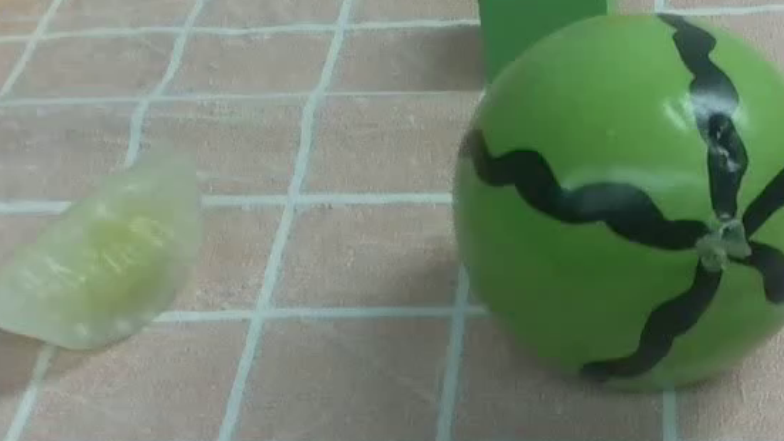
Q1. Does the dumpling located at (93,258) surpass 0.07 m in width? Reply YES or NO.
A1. NO

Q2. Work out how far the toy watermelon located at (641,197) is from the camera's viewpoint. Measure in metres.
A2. approximately 0.233 m

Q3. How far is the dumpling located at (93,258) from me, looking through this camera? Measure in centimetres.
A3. approximately 30.8 cm

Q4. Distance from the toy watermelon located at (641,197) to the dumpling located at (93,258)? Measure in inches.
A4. approximately 5.6 in

